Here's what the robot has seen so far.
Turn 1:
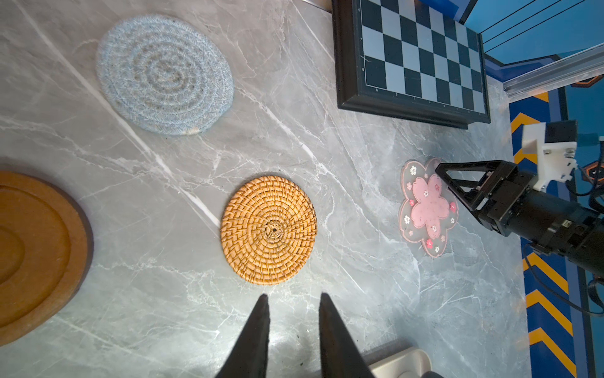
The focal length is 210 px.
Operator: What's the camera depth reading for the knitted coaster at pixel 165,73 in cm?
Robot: 19.3 cm
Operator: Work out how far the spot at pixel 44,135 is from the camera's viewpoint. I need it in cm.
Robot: 16.0 cm
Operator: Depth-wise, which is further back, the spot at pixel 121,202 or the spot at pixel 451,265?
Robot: the spot at pixel 451,265
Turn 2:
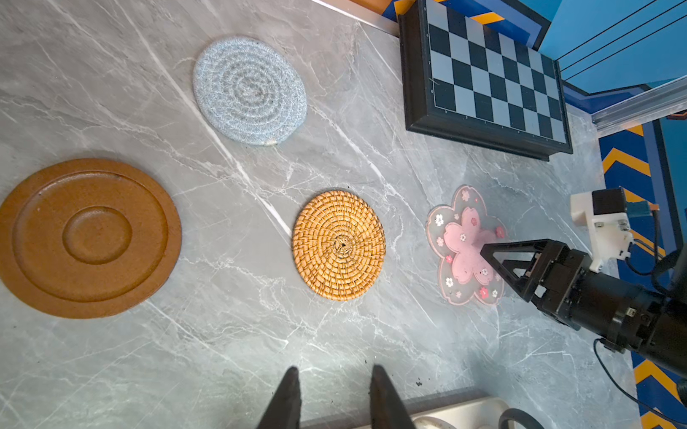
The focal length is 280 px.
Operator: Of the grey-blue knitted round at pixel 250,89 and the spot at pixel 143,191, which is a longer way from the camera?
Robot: the grey-blue knitted round at pixel 250,89
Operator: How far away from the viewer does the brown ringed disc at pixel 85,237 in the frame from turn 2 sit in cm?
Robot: 20.3 cm
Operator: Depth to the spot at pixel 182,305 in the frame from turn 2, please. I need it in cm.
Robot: 22.8 cm
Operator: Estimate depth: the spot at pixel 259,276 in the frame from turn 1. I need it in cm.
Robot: 21.9 cm
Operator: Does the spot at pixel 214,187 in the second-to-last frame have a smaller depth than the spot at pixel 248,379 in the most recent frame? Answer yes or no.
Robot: yes
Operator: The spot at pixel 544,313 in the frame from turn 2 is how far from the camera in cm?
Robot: 31.0 cm
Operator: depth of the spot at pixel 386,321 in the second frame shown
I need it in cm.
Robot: 31.4 cm
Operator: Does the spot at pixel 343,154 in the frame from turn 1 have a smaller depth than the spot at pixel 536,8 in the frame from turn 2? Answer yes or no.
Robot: yes
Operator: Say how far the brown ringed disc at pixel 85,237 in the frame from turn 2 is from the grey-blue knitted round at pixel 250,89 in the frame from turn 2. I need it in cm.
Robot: 17.9 cm
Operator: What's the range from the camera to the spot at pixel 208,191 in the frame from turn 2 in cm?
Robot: 25.2 cm
